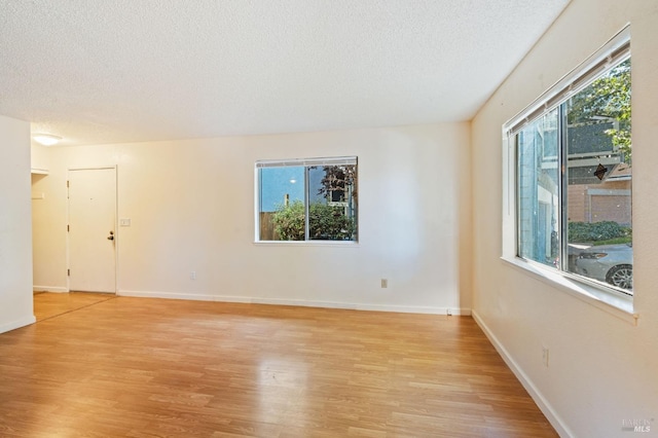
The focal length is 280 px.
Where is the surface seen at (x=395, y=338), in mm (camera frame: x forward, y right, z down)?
(2934, 683, 1233)

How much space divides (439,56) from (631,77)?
1.17m

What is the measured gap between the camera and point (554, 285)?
171 centimetres

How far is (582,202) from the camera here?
1673 mm

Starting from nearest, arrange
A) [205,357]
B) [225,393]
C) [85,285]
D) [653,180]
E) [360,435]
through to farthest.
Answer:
[653,180] → [360,435] → [225,393] → [205,357] → [85,285]

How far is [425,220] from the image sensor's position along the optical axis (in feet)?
12.2

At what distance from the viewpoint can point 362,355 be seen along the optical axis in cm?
258

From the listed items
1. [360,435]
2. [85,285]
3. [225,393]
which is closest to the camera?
[360,435]

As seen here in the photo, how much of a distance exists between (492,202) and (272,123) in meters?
2.70

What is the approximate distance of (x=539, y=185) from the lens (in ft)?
7.14

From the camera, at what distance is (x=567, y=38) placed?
1617mm

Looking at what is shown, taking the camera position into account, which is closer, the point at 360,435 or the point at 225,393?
the point at 360,435

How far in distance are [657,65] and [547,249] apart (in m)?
1.31

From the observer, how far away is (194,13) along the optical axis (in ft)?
5.33

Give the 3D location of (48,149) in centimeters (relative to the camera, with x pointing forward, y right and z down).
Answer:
(471, -463, -115)

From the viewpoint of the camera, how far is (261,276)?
4.16 metres

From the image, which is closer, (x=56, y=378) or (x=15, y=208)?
(x=56, y=378)

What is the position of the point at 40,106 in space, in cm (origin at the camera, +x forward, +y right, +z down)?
(298, -301, -118)

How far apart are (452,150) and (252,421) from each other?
11.5 ft

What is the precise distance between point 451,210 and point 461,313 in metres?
1.32

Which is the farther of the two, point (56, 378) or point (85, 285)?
point (85, 285)

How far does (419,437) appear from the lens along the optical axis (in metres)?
1.62

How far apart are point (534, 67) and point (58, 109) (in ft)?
14.7
